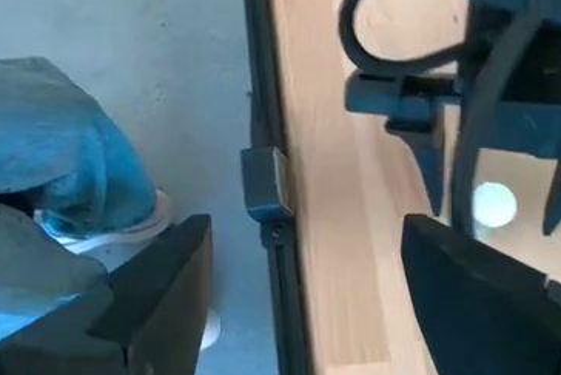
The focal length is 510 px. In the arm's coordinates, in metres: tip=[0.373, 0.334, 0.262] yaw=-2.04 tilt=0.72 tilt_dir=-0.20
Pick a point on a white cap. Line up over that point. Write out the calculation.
White cap: pixel (493, 201)
Where the gripper would land: (368, 297)
Offset right in the image ~ 0.081 m
Offset up in the image ~ 0.053 m
Image right, in the arm's axes = (cos(yaw), sin(yaw)) = (cos(-2.04), sin(-2.04)) = (-0.452, -0.892)
Image up, in the arm's axes = (-sin(yaw), cos(yaw)) = (0.892, -0.452)
Move = offset right * image right + offset up * image up = 0.081 * (-0.452, -0.892) + 0.053 * (0.892, -0.452) = (0.011, -0.096) m
New position = tip + move = (0.373, 0.334) + (0.011, -0.096) = (0.384, 0.238) m
Distance to move = sqrt(0.011**2 + (-0.096)**2) = 0.097 m
Already lined up (within 0.02 m)? 0.097 >= 0.02, so no
